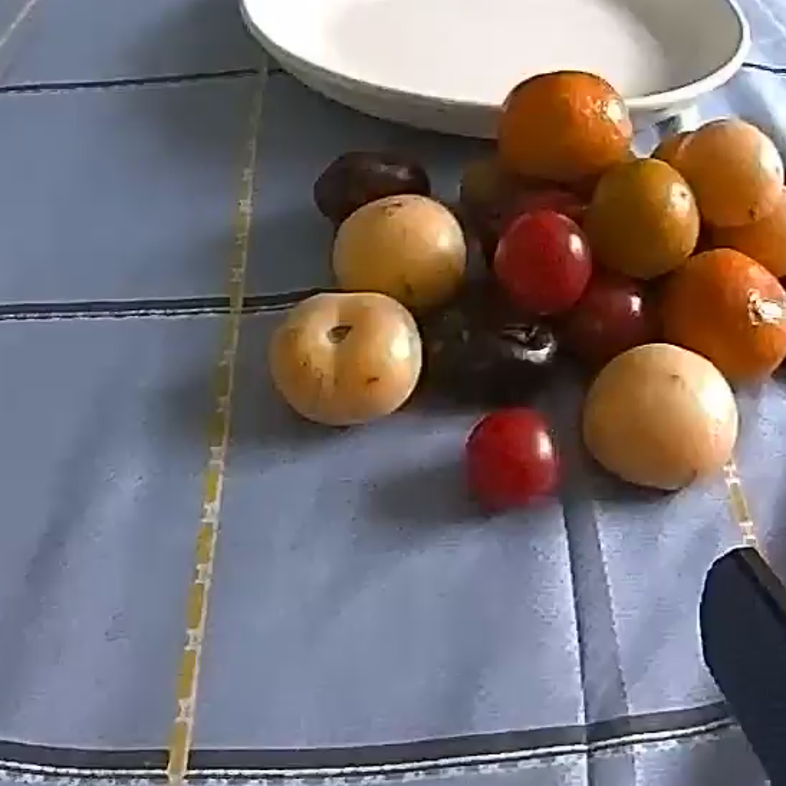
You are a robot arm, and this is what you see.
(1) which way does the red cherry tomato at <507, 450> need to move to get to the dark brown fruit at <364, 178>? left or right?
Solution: Left
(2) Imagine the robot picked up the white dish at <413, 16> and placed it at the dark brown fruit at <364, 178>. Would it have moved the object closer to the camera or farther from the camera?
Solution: Closer
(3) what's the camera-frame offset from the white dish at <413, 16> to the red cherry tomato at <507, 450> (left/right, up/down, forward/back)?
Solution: 0.4 inches to the right, then 7.7 inches down, then 8.7 inches back
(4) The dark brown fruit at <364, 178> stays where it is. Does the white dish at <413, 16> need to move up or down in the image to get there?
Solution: Down
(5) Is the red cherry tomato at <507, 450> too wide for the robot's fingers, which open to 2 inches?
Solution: No
